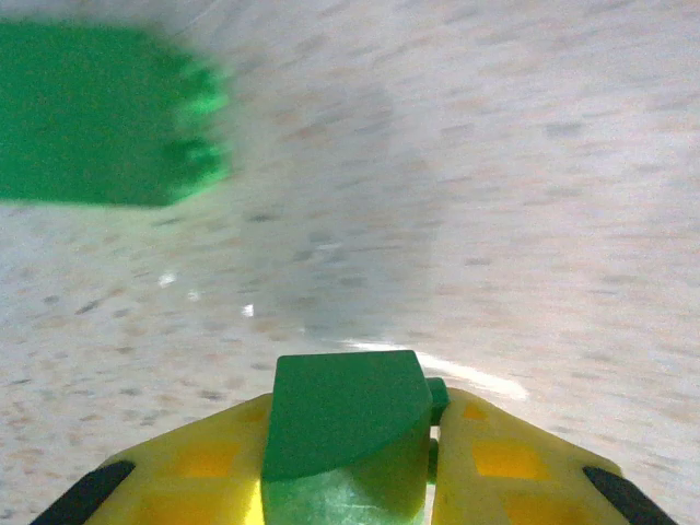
Query: Estimate the distance that separates the green lego at [343, 421] and point [28, 441].
Result: 0.116 metres
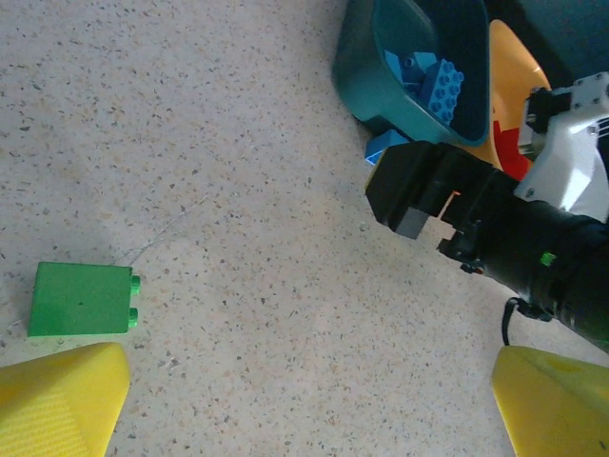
Query: Estimate the distance that separates the green brick at [81, 300] and point [217, 374].
Result: 0.094 metres
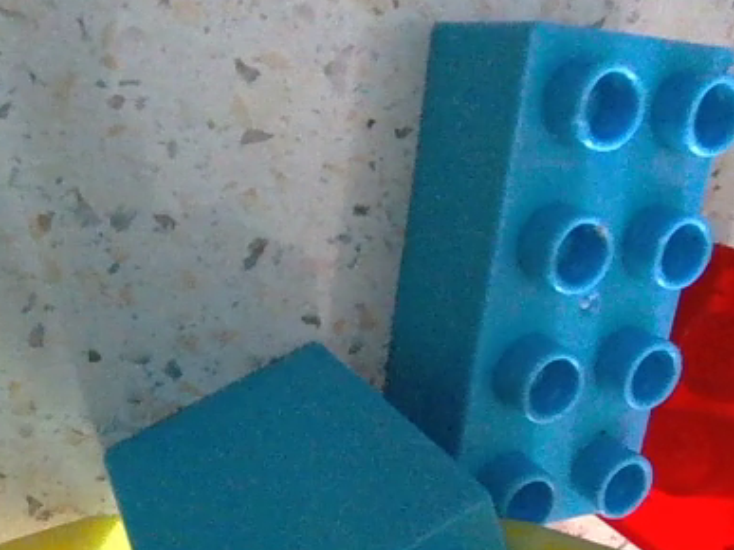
Query: Estimate the distance that separates point [530, 2] and the long blue lego at [569, 268].
Result: 0.037 metres
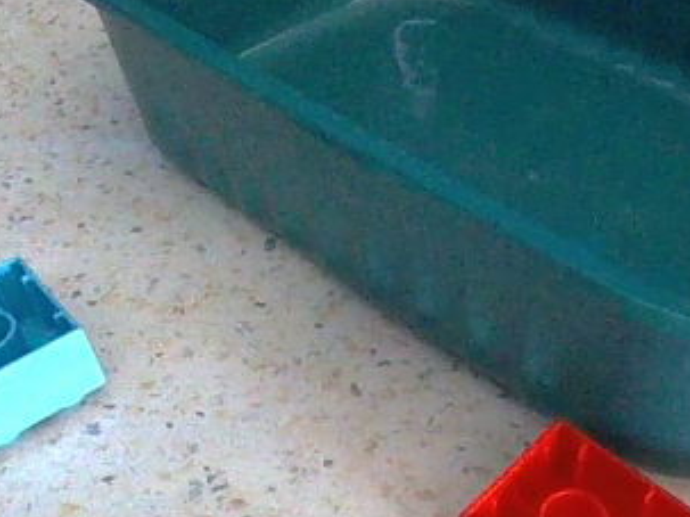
Query: Estimate the distance that separates point [1, 108] and point [656, 92].
Result: 0.213 metres
